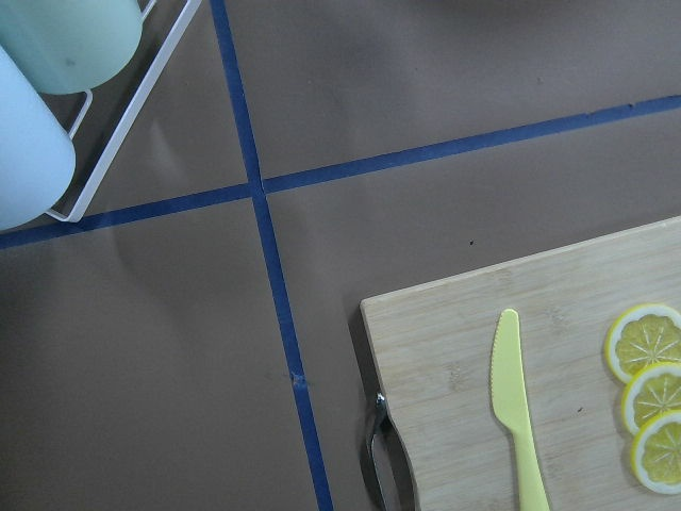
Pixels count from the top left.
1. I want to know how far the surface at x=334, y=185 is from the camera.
Approx. 33.9cm.
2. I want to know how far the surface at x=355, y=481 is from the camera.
Approx. 34.0cm.
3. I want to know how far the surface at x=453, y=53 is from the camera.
Approx. 34.1cm.
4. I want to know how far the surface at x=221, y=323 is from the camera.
Approx. 33.7cm.
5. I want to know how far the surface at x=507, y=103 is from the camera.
Approx. 34.2cm.
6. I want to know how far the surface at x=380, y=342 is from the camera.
Approx. 32.8cm.
